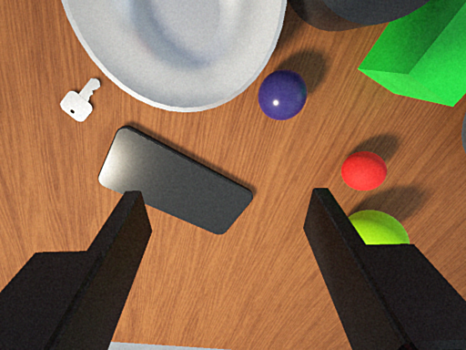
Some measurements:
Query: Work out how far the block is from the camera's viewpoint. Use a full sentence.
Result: The camera is separated from the block by 13.4 cm.
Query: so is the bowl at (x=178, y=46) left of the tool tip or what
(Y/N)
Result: Y
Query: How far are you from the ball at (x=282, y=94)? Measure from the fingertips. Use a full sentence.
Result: The ball at (x=282, y=94) lies roughly 11.2 cm from the fingertips.
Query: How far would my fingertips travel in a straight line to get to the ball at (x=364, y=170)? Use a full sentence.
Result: Distance from the claw tips to the ball at (x=364, y=170) is estimated at 17.2 cm.
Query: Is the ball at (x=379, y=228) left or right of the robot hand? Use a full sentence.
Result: In this image, the ball at (x=379, y=228) sits on the gripper's right.
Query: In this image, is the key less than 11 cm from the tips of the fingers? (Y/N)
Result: N
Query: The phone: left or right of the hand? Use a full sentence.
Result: To line up with the phone, the gripper must shift left.
